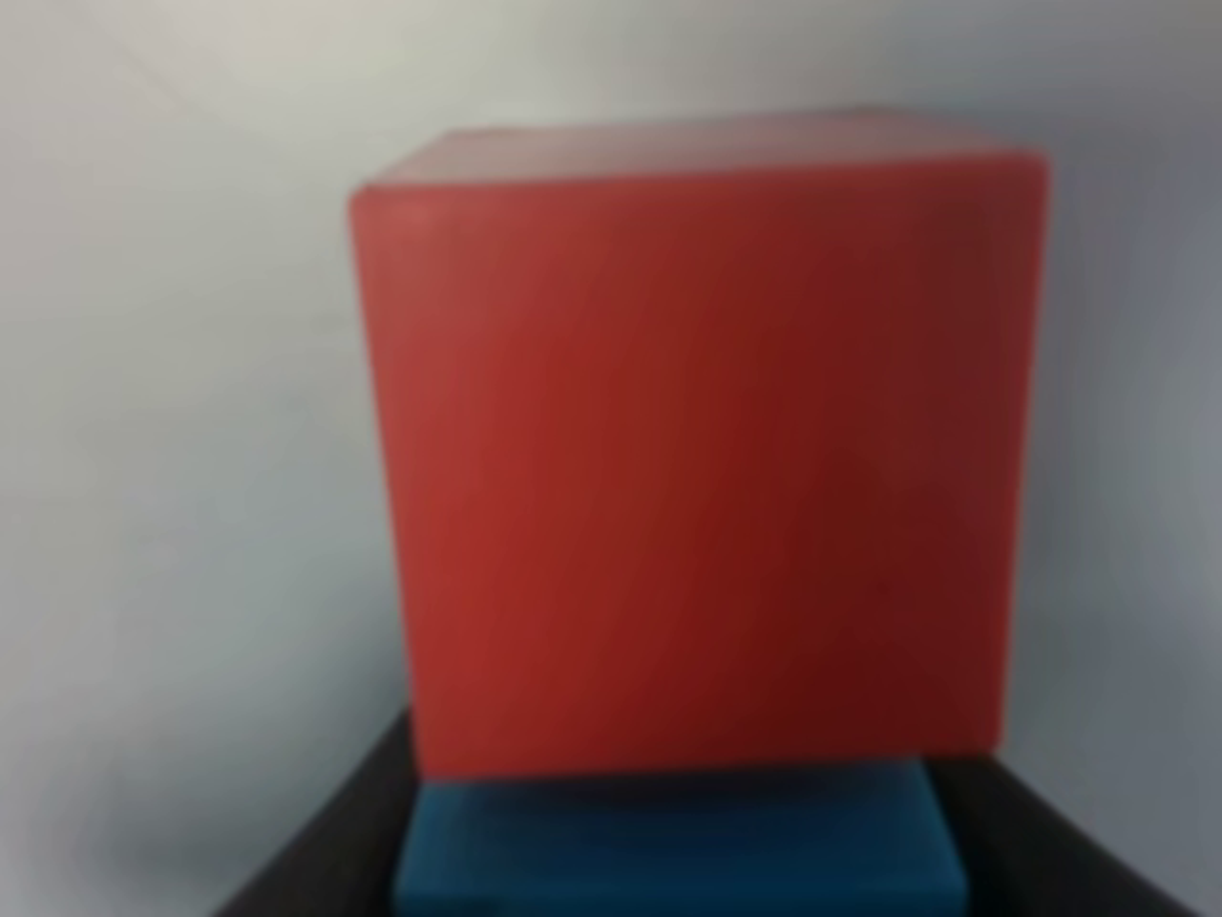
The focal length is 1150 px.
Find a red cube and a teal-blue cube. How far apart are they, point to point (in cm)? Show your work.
Red cube: at (697, 461), depth ≈ 7.4 cm
Teal-blue cube: at (678, 841), depth ≈ 8.8 cm
Difference across the image ≈ 2.9 cm
Depth difference = 8.8 − 7.4 = 1.4 cm
Straight-line distance = √(difference across the image² + depth difference²) = √(2.9² + 1.4²) = 3.2 cm
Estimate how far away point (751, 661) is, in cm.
7.9
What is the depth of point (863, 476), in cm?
7.5
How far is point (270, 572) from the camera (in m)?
0.12
